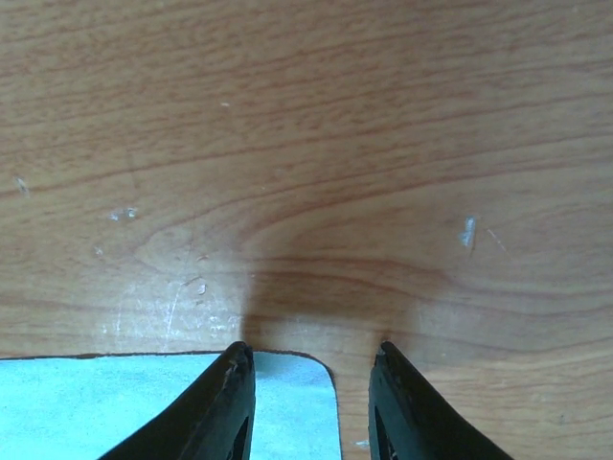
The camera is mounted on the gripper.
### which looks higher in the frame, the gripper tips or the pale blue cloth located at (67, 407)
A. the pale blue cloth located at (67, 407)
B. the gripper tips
B

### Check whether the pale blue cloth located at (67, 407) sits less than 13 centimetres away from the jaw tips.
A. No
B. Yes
B

